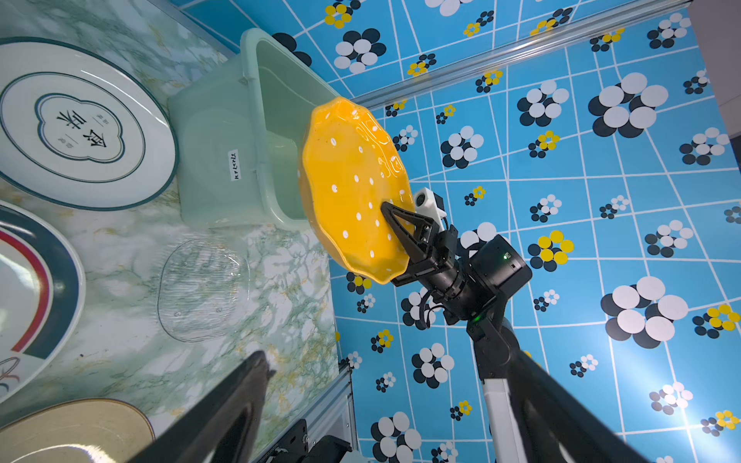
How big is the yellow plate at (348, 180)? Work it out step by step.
Actual span ~ 19.2 cm
Edges: (315, 108), (396, 276)
Apparent span = sqrt((396 - 315)**2 + (276 - 108)**2) = 187 px
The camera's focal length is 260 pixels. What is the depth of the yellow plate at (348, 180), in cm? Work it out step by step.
Depth = focal length * actual span / apparent span = 260 * 19.2 / 187 = 26.7 cm
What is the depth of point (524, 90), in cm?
66.8
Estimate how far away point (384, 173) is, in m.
0.34
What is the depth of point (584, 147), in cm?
61.0
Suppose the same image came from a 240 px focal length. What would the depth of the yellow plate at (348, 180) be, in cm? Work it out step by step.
Depth = focal length * actual span / apparent span = 240 * 19.2 / 187 = 24.6 cm
